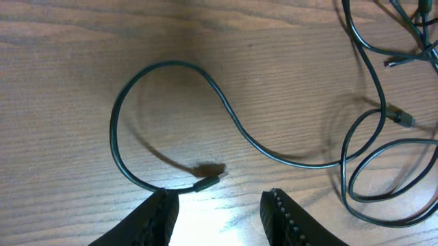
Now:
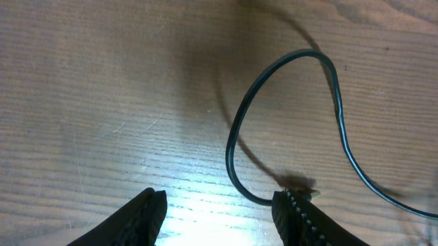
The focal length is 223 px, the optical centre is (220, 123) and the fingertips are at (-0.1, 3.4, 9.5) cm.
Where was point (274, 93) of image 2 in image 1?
[168, 101]
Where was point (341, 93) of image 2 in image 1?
[222, 88]
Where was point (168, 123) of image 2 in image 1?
[80, 148]
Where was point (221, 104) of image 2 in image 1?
[124, 121]
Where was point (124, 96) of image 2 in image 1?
[33, 135]
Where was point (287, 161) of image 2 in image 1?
[196, 154]
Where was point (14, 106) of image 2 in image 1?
out of view
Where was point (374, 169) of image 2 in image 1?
[272, 142]
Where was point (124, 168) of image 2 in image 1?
[47, 200]
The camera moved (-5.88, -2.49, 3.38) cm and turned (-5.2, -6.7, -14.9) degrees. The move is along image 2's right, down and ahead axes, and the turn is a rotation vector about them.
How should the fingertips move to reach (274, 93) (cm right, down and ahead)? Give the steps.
Same point in image 1: (168, 101)
Lens distortion: small
With the camera's turn undone = (168, 101) rotated by (5.2, 6.7, 14.9) degrees = (204, 72)
Shift in x = 204 - 274 = -70 px
Pixels from centre = 204 - 220 = -16 px
Depth = (focal length * move right - pixels from centre * move ahead) / shift = (223 * (-5.88) - (-16) * 3.38) / (-70) = (-1311.24 - (-54.08)) / (-70) = -1257.16 / (-70) = 18.0 cm
Right of the camera = (x - centre x) * depth / focal length = (274 - 220) * 18.0 / 223 = 4.4 cm
Down from the camera = (y - centre y) * depth / focal length = (93 - 123) * 18.0 / 223 = -2.4 cm
From the fingertips = (right, down, depth) - fingertips = (4.4, -2.4, 18.0) - (-0.1, 3.4, 9.5) = (4.5, -5.8, 8.5) cm
Would closing now pinch that exact spot? no
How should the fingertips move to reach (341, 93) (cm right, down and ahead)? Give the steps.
Same point in image 1: (222, 88)
Lens distortion: small
With the camera's turn undone = (222, 88) rotated by (5.2, 6.7, 14.9) degrees = (260, 72)
Shift in x = 260 - 341 = -81 px
Pixels from centre = 260 - 220 = 40 px
Depth = (focal length * move right - pixels from centre * move ahead) / shift = (223 * (-5.88) - 40 * 3.38) / (-81) = (-1311.24 - 135.2) / (-81) = -1446.44 / (-81) = 17.9 cm
Right of the camera = (x - centre x) * depth / focal length = (341 - 220) * 17.9 / 223 = 9.7 cm
Down from the camera = (y - centre y) * depth / focal length = (93 - 123) * 17.9 / 223 = -2.4 cm
From the fingertips = (right, down, depth) - fingertips = (9.7, -2.4, 17.9) - (-0.1, 3.4, 9.5) = (9.8, -5.8, 8.4) cm
Would closing now pinch that exact spot? no
